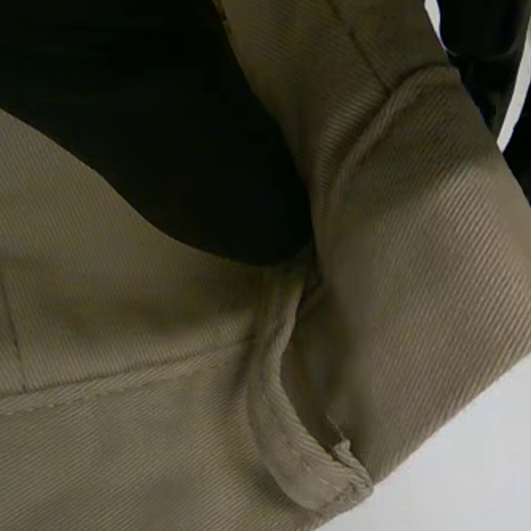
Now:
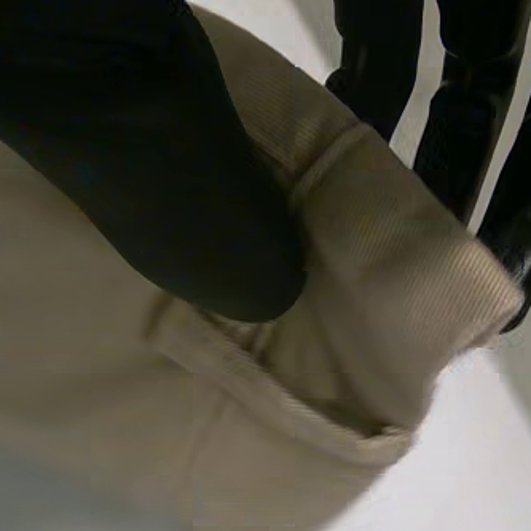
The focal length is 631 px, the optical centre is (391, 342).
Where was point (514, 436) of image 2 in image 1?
out of view
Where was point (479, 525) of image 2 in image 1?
out of view
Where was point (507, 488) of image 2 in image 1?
out of view
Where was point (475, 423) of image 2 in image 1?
out of view
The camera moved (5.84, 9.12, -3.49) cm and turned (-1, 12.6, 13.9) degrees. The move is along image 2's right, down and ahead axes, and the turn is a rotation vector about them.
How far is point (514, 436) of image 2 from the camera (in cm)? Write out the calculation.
In image 1: out of view, so can't triangulate
Depth ≈ 63.7 cm
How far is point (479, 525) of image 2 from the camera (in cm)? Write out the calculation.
In image 1: out of view, so can't triangulate
Depth ≈ 48.2 cm
